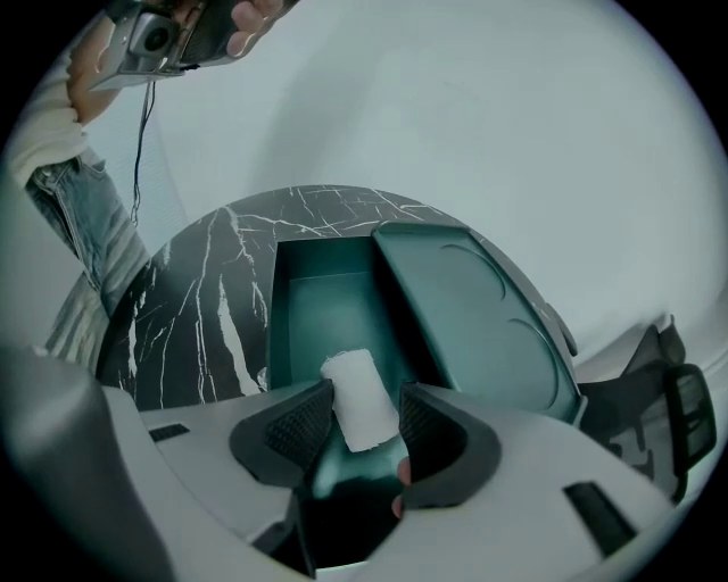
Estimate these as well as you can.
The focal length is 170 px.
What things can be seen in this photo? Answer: In view are a gripper, a white roll-shaped object, an open dark green box with its lid beside it, a black table with white veins, a dark strap with a buckle, and part of a person in jeans holding a device.
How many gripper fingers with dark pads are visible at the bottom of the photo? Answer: There are two gripper fingers with dark pads.
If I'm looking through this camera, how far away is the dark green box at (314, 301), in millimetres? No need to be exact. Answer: 178 mm
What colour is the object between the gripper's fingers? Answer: It is white.
